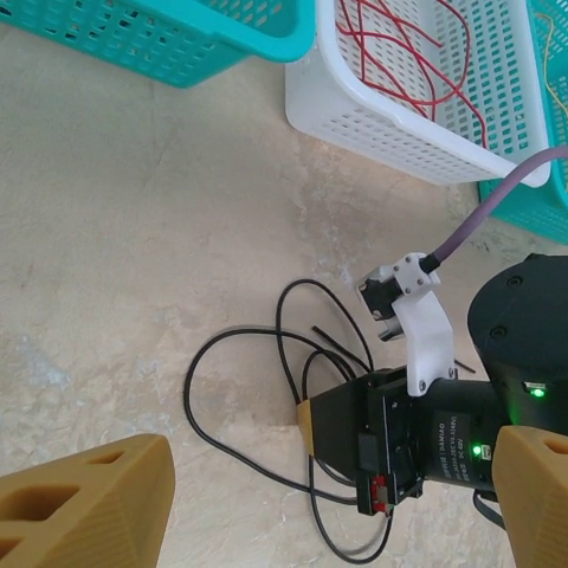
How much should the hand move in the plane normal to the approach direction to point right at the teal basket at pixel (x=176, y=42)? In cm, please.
To line the gripper up with the teal basket at pixel (x=176, y=42) in its own frame, it should move 8.6 cm left and 8.0 cm up.

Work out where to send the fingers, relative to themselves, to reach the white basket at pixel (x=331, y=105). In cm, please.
The hand-frame displacement from the fingertips to the white basket at pixel (x=331, y=105) is 0.2 cm right, 4.1 cm up and 27.5 cm forward.

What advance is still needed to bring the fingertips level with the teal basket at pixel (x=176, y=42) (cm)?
For the fingertips to be even with the teal basket at pixel (x=176, y=42), the arm must advance 22.1 cm.

